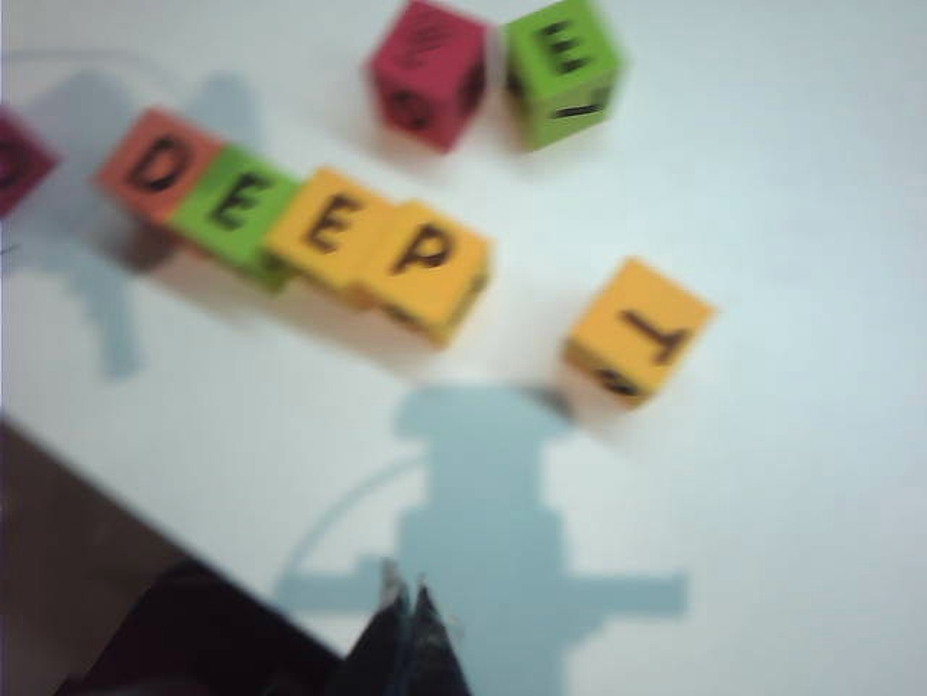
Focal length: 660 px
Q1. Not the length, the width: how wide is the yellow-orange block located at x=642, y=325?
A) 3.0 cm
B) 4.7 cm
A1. B) 4.7 cm

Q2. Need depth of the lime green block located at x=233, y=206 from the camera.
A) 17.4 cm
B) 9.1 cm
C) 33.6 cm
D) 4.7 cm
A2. C) 33.6 cm

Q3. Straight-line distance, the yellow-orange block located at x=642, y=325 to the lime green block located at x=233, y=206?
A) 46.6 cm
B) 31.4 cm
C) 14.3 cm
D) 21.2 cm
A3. D) 21.2 cm

